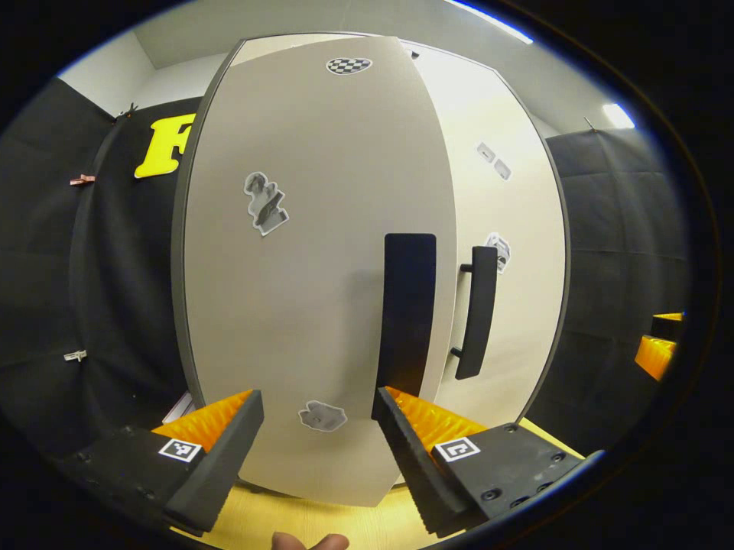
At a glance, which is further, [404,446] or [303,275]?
[303,275]

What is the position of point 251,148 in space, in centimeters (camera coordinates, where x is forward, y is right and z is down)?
(18.7, -10.4, -14.1)

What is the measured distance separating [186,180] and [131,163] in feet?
2.47

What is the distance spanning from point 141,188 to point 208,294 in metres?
0.73

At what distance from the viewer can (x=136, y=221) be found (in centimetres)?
49.1

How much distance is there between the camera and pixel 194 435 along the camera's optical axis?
0.06 meters

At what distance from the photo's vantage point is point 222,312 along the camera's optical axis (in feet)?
0.64

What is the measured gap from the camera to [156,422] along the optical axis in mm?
473

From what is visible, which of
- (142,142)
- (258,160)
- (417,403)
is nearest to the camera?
(417,403)

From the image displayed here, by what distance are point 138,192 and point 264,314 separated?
2.565 feet

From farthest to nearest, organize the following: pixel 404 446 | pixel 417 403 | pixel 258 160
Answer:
pixel 258 160, pixel 417 403, pixel 404 446

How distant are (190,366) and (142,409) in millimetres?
772

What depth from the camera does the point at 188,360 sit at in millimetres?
195

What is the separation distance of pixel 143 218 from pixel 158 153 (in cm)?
28.8

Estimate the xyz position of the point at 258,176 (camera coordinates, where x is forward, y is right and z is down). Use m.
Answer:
(0.189, -0.094, -0.103)

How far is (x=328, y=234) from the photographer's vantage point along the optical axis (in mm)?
194

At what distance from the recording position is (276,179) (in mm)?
190

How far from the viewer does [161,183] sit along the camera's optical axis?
52.6cm

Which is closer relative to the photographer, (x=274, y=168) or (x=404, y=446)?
(x=404, y=446)

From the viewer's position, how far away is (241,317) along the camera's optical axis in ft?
0.64

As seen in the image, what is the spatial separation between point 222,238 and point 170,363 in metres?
0.69

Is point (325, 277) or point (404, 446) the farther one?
point (325, 277)

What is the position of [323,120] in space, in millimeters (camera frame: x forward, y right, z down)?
(187, -32, -168)
